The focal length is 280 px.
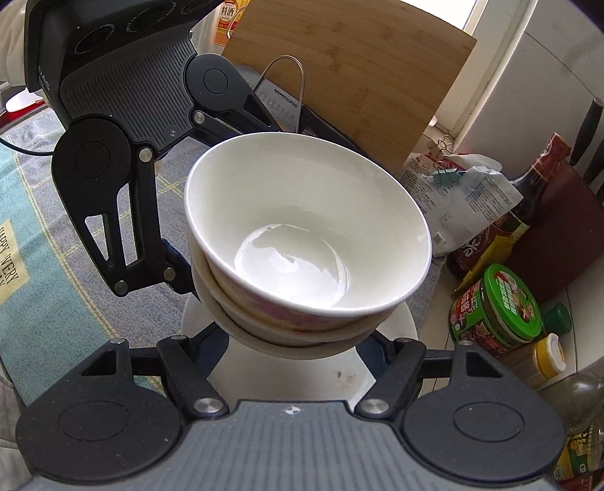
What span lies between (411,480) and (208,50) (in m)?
0.61

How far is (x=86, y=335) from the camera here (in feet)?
0.60

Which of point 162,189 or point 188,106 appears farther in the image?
point 162,189

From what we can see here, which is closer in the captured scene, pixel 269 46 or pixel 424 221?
pixel 424 221

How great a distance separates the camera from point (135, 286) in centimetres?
12.7

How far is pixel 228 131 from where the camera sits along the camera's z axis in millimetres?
154

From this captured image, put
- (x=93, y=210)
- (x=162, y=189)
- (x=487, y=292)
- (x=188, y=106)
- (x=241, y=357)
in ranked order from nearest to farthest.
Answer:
(x=93, y=210), (x=188, y=106), (x=241, y=357), (x=487, y=292), (x=162, y=189)

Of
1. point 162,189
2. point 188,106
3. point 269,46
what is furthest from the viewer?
point 269,46

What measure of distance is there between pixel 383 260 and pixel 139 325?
19.3 cm

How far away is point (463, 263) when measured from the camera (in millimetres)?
332

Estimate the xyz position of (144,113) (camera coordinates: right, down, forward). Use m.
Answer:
(-0.074, -0.073, 0.113)

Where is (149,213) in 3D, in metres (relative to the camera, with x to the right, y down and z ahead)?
(-0.070, -0.023, 0.126)

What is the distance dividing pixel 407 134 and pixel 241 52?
0.980 ft

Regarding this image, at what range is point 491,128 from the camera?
30.5 centimetres

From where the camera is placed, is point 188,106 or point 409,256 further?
point 188,106

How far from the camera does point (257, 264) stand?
0.13 m

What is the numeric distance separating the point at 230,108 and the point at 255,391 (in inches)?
7.41

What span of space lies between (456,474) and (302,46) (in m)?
0.46

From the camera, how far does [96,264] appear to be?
0.355ft

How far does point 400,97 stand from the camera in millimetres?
305

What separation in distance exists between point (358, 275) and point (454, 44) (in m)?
0.36

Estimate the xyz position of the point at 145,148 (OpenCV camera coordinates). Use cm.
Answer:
(-7.2, -5.4, 11.8)

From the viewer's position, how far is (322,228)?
15.4cm
